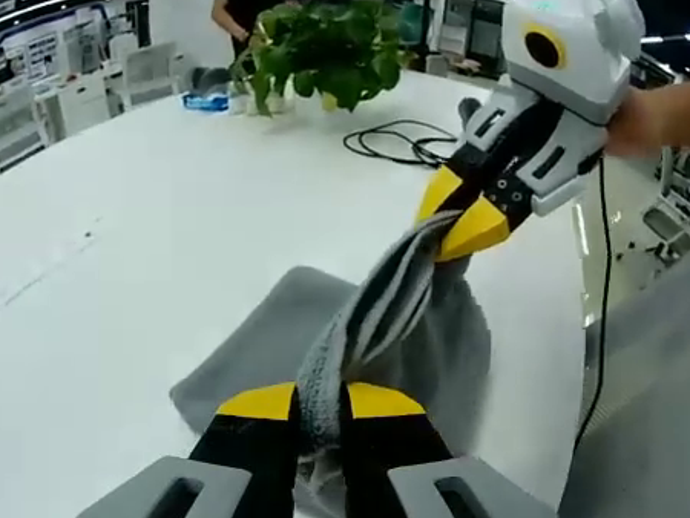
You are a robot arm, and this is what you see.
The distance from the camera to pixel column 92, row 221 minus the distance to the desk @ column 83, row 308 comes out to 0.108 m.
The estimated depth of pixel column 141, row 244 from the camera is 0.346 m.
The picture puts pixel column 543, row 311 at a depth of 0.316 m.
